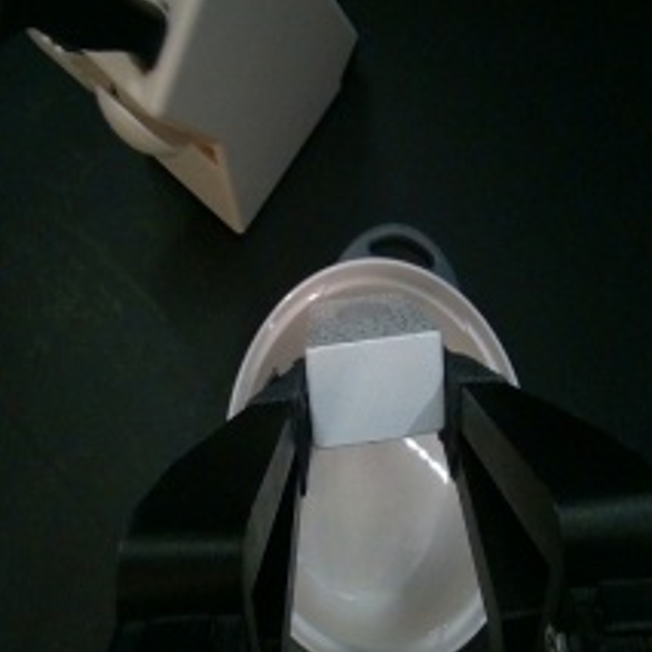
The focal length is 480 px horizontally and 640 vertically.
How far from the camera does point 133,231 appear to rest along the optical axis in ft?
0.791

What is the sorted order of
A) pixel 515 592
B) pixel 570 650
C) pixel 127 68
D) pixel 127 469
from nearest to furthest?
pixel 570 650 < pixel 515 592 < pixel 127 68 < pixel 127 469

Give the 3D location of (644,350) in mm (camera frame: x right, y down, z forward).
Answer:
(146, 8, 212)

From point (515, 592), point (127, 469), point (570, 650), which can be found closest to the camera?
point (570, 650)

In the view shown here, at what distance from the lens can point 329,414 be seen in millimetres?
123

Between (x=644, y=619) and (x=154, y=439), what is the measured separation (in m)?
0.192

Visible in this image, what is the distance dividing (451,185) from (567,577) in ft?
0.608

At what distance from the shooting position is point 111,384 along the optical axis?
0.222 metres

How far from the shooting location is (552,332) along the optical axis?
0.702ft

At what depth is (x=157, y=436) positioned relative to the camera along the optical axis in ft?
0.707

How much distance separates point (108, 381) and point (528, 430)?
7.48 inches

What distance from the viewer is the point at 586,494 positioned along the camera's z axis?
0.239 feet

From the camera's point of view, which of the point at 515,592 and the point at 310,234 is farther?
the point at 310,234

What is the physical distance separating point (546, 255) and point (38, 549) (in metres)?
0.245

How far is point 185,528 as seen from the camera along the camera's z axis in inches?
2.92

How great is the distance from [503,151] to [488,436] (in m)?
0.174

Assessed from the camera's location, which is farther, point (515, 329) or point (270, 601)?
point (515, 329)

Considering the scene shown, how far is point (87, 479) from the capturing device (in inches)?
8.36

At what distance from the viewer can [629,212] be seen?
22.9 cm

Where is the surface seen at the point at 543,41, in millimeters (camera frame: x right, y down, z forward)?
(121, -119, 257)

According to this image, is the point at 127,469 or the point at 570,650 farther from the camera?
the point at 127,469

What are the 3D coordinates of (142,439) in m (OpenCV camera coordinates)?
(-0.080, 0.037, 0.215)

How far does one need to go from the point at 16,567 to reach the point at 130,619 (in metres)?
0.170
